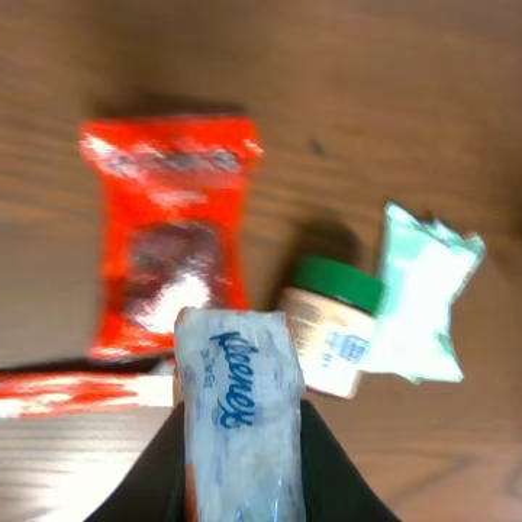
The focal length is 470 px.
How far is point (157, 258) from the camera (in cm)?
30.7
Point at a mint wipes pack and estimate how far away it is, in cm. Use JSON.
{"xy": [234, 353], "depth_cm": 8.3}
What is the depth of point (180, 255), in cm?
30.7
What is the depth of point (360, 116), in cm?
37.8
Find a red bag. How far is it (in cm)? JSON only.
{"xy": [171, 164], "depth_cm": 30.5}
